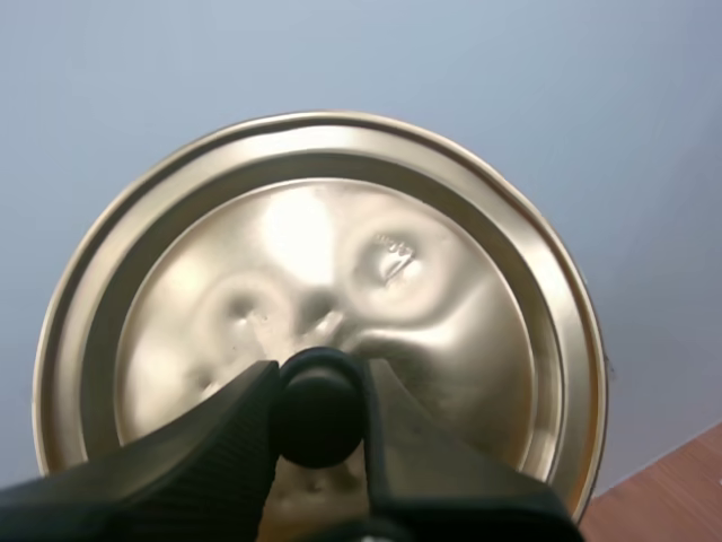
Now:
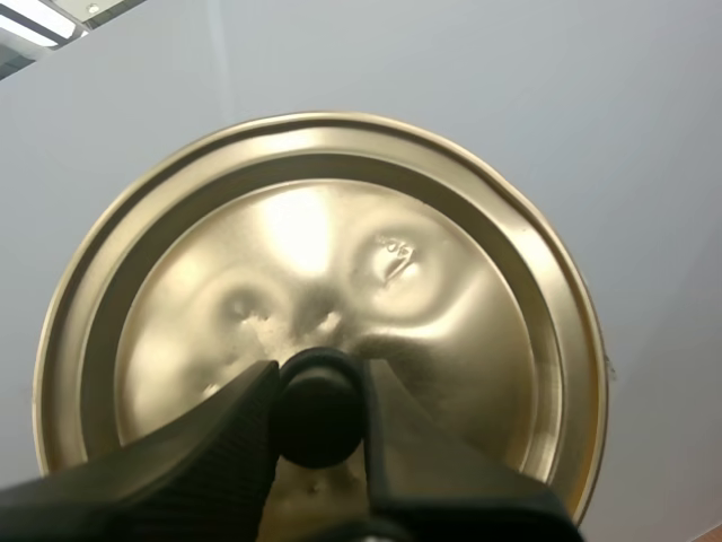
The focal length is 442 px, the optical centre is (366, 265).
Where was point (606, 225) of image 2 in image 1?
[568, 138]
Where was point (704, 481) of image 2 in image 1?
[643, 390]
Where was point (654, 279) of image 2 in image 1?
[613, 196]
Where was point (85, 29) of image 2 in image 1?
out of view
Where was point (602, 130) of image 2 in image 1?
[570, 30]
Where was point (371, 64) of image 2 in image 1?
out of view
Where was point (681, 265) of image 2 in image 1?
[640, 182]
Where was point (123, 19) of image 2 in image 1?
out of view
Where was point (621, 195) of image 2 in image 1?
[585, 105]
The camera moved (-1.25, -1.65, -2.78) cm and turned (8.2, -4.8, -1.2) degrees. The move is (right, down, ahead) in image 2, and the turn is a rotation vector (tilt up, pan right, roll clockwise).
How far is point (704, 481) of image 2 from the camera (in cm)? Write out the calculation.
Same point in image 1: (643, 390)
Lens distortion: small
Without the rotation = (643, 390) rotated by (-8.2, 4.8, 1.2) degrees = (712, 479)
Parallax in x = 712 − 704 = 8 px, too small to triangulate
Estimated depth ≈ 53.1 cm
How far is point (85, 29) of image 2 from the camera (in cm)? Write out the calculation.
Same point in image 1: out of view, so can't triangulate
Estimated depth ≈ 38.4 cm
